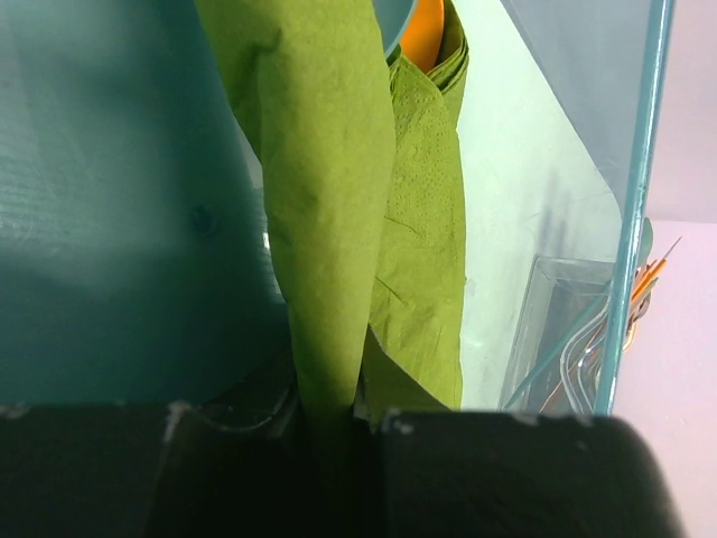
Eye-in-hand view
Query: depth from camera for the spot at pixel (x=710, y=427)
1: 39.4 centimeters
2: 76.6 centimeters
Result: 2
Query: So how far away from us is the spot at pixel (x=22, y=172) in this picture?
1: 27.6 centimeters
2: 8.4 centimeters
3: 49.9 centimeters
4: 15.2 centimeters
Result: 2
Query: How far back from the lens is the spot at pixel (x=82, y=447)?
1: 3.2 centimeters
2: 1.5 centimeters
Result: 1
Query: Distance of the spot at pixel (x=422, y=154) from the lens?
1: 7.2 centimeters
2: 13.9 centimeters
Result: 2
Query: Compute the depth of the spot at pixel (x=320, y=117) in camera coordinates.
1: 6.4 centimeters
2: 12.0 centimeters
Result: 1
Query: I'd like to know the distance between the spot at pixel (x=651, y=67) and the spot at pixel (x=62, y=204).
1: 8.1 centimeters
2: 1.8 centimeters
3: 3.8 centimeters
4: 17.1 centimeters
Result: 4
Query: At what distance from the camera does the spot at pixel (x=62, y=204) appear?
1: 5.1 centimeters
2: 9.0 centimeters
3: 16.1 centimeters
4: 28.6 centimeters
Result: 2
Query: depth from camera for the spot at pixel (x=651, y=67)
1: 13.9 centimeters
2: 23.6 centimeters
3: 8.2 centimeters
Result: 1
